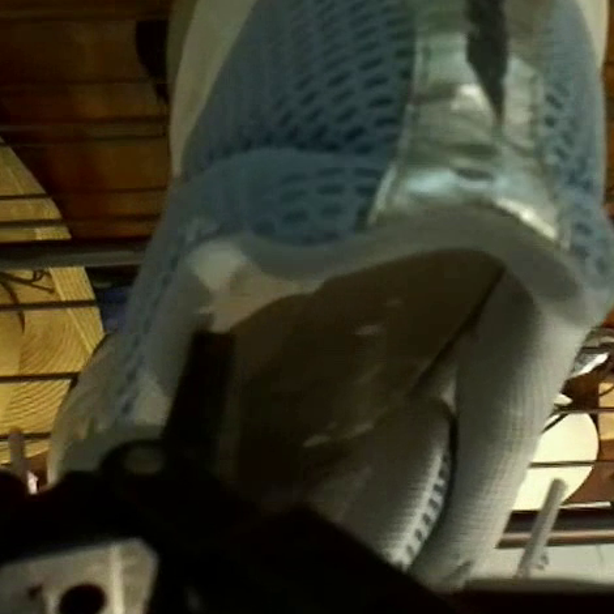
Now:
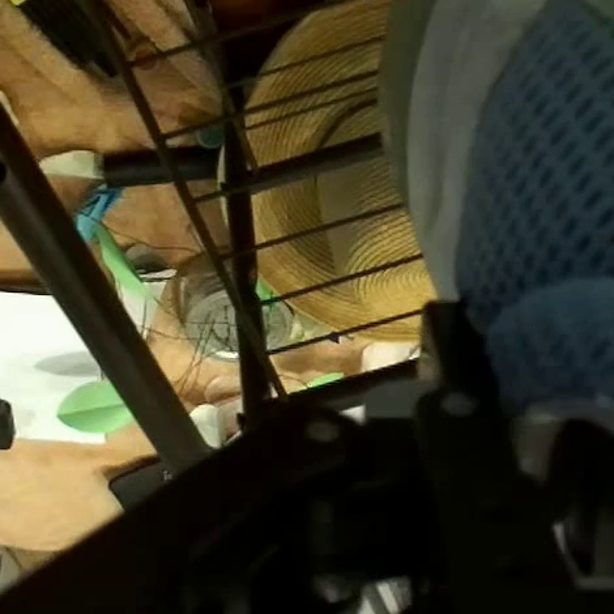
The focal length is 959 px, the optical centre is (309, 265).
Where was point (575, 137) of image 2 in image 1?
moved
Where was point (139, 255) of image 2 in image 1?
out of view
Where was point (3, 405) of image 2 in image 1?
out of view
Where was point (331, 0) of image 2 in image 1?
out of view
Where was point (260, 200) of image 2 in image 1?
out of view
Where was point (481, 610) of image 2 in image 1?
on the gripper
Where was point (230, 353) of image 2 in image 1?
out of view
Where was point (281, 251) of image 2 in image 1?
out of view
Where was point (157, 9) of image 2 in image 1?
out of view
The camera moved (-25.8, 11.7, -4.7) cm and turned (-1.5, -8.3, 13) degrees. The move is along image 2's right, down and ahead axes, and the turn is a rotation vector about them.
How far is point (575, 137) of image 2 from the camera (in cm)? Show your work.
Match in image 1: it moved, so can't triangulate
Estimated depth: about 13.0 cm
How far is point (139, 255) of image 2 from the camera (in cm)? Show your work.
Match in image 1: out of view, so can't triangulate
Estimated depth: about 75.9 cm
